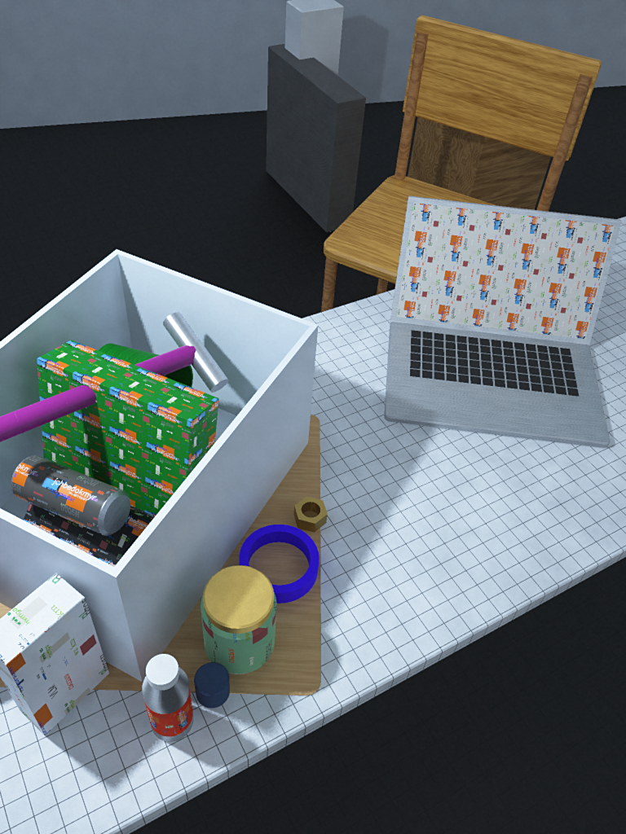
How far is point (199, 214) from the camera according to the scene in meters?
2.61

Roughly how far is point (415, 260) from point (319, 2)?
63.73 inches

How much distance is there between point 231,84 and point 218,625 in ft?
9.24

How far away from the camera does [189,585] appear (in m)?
0.84

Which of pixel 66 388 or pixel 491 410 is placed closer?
pixel 66 388

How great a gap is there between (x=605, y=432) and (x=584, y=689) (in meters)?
0.68

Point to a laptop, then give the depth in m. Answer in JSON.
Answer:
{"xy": [499, 321], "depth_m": 1.234}

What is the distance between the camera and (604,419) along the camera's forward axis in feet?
3.68

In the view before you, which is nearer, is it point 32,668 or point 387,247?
point 32,668

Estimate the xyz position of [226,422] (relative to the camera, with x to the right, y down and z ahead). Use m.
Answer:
(-0.126, 0.008, 1.080)

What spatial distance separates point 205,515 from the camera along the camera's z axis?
0.80 meters

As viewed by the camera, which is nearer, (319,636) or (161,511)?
(161,511)

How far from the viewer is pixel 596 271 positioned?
1.19m

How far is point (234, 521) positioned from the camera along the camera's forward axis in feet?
2.94

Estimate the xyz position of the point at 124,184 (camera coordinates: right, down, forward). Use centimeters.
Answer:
(-68.9, -85.0, 271.2)

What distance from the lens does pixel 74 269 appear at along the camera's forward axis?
7.706ft

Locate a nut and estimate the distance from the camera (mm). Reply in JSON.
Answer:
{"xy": [310, 506], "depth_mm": 978}

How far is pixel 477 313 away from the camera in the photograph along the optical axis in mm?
1232

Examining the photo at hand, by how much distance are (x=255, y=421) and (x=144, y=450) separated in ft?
0.44
